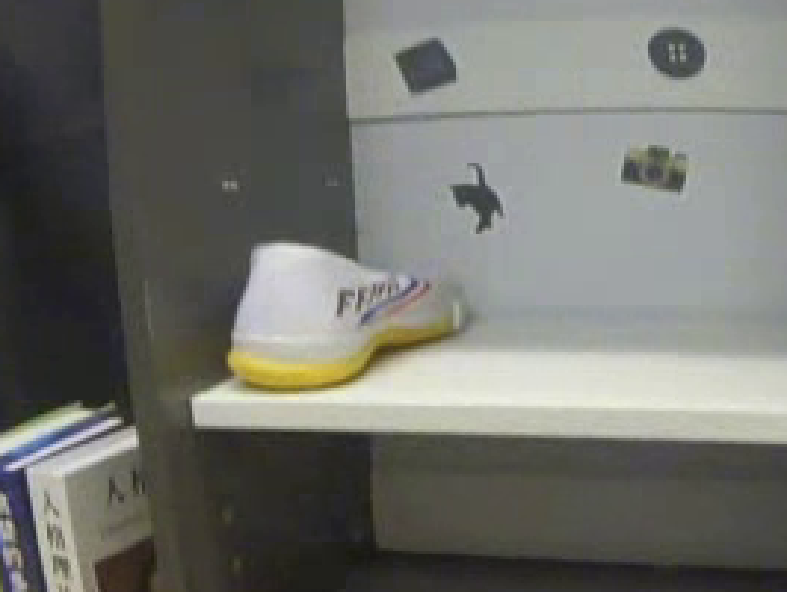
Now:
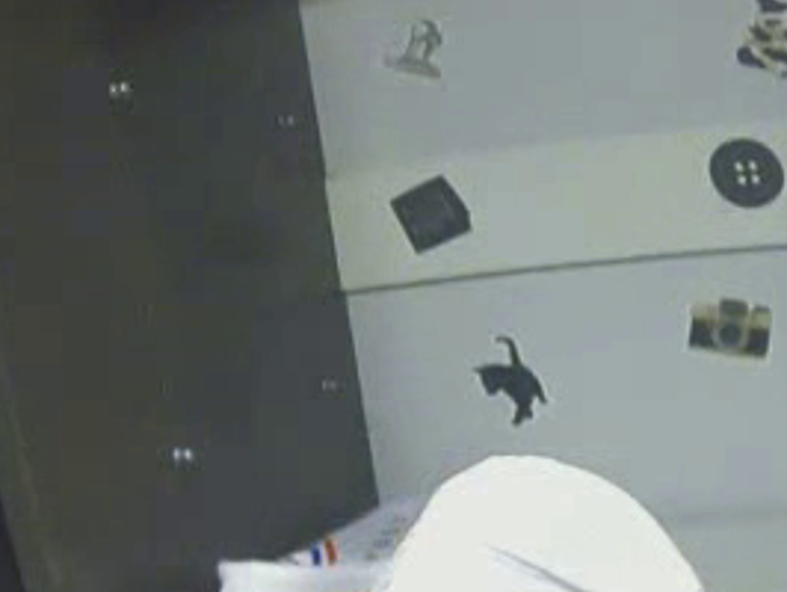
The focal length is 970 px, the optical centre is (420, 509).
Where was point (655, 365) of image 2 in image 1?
[593, 193]
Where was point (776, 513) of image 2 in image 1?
[686, 314]
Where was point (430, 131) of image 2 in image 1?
[431, 5]
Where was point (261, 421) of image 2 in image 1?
[283, 195]
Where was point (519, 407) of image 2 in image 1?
[481, 218]
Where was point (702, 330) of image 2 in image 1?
[632, 168]
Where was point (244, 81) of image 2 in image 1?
out of view
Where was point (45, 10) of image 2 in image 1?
out of view
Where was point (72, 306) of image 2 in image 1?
[175, 71]
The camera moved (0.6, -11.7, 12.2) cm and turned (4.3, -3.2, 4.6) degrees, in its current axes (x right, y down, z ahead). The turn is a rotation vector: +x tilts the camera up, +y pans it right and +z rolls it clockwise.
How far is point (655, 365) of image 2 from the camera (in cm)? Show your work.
Match in image 1: (593, 193)
Lens distortion: too large to triangulate
Depth by eye ≈ 49.8 cm
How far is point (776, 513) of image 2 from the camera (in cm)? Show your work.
Match in image 1: (686, 314)
Lens distortion: too large to triangulate
Depth by eye ≈ 49.5 cm
